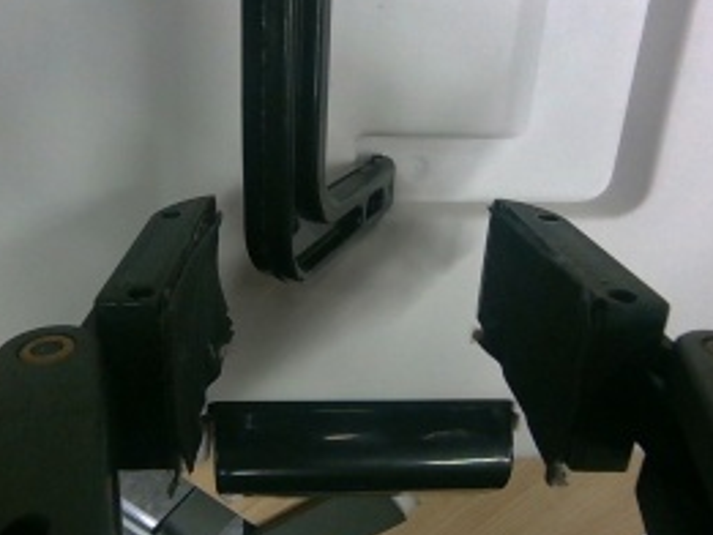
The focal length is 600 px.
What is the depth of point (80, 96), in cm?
11.1
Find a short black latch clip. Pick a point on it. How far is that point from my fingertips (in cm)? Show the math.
Where the fingertips would meet: at (348, 266), depth ≈ 11.4 cm
Short black latch clip: at (361, 446), depth ≈ 13.5 cm
Ahead = object depth − fingertip depth = 13.5 − 11.4 = 2.1 cm
Right of the fingertips ≈ 0.5 cm
Down from the fingertips ≈ 4.3 cm
Total distance = √(ahead² + right² + down²) = √(2.1² + 0.5² + 4.3²) = 4.8 cm
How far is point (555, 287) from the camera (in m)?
0.08
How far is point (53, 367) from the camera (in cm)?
6.6
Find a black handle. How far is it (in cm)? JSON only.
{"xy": [285, 91], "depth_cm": 6.9}
